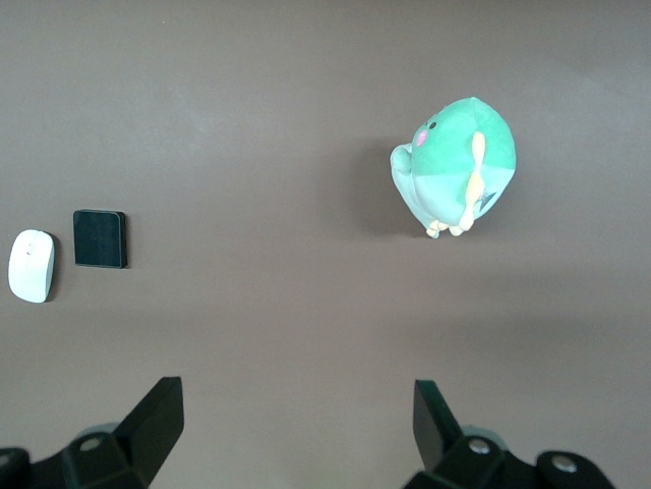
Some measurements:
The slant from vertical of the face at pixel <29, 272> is 85 degrees.
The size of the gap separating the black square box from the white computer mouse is 3.4 cm.
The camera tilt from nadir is 10 degrees.
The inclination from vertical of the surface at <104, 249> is 89 degrees.
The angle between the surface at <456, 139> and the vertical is 58 degrees.
